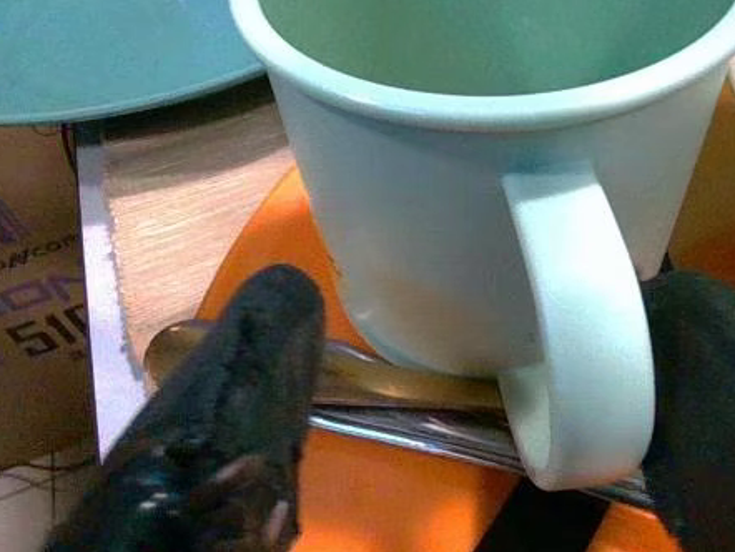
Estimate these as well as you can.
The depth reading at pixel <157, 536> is 6 cm.
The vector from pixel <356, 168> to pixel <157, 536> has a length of 6 cm.
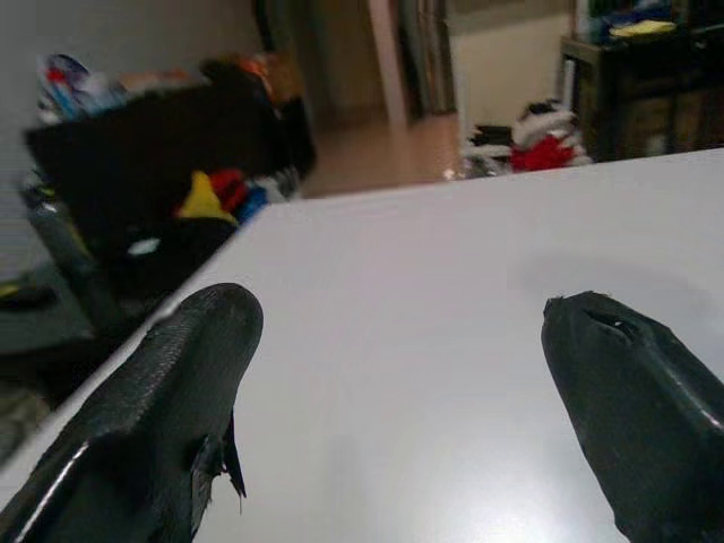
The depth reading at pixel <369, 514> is 22 cm.
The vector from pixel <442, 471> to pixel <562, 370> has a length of 17 cm.
